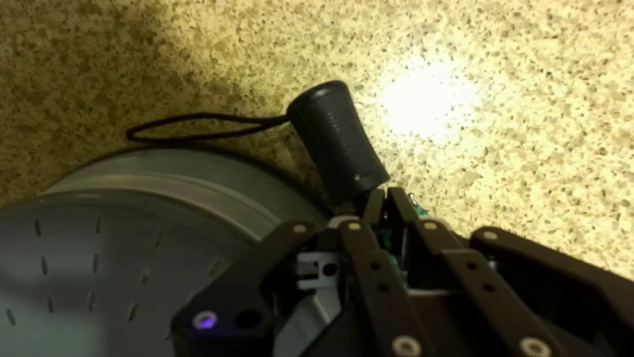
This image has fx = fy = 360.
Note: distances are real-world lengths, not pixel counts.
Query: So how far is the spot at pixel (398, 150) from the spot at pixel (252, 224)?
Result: The spot at pixel (398, 150) and the spot at pixel (252, 224) sit about 101 mm from each other.
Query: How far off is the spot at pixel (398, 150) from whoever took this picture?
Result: The distance from the camera to the spot at pixel (398, 150) is 214 mm.
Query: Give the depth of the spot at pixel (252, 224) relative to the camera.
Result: The picture puts the spot at pixel (252, 224) at a depth of 159 mm.
